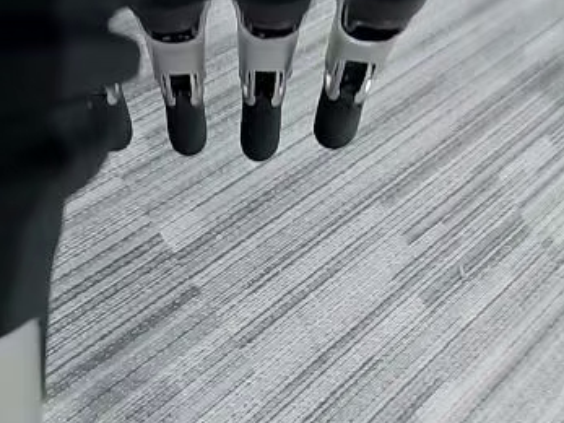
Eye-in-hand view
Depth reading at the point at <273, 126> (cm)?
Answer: 17.3
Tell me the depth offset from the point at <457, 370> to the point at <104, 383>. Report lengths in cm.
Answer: -16.6
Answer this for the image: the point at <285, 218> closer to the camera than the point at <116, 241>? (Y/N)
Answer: N
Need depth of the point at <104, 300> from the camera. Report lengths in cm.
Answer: 50.9
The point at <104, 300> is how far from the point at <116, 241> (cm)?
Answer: 6.5
